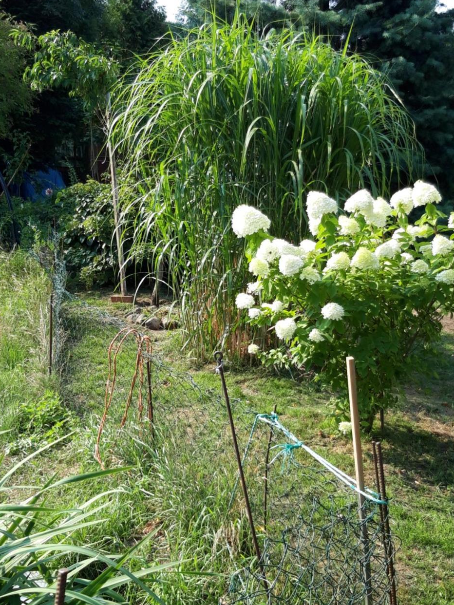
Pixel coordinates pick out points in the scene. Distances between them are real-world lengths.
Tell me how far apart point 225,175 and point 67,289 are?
4.41 m

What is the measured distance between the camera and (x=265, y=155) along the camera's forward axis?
4.30 metres

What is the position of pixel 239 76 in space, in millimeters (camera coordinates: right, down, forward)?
(91, -1658, 4279)

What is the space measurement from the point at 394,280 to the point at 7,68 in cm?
1028

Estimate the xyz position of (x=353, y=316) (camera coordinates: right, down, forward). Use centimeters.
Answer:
(64, 7, 295)

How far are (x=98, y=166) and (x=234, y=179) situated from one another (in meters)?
11.7

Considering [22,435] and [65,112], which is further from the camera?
[65,112]

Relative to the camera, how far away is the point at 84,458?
310cm

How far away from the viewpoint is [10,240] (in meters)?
9.84

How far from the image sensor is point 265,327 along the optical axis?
4.55 m

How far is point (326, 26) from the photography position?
1064 cm

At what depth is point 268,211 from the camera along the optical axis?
4310 millimetres

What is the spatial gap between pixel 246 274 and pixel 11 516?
2832mm

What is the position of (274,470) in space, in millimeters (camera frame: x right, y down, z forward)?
(225, 788, 2729)

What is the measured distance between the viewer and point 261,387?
443 centimetres

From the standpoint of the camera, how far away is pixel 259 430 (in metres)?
3.19

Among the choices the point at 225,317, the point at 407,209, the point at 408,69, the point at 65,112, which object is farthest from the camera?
the point at 65,112

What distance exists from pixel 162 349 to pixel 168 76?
2304 millimetres

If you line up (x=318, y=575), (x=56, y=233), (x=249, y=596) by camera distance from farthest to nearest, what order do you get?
(x=56, y=233) → (x=318, y=575) → (x=249, y=596)

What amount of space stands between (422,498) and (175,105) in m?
3.32

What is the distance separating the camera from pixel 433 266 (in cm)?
293

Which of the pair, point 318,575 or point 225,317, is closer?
point 318,575

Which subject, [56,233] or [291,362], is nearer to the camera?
[291,362]
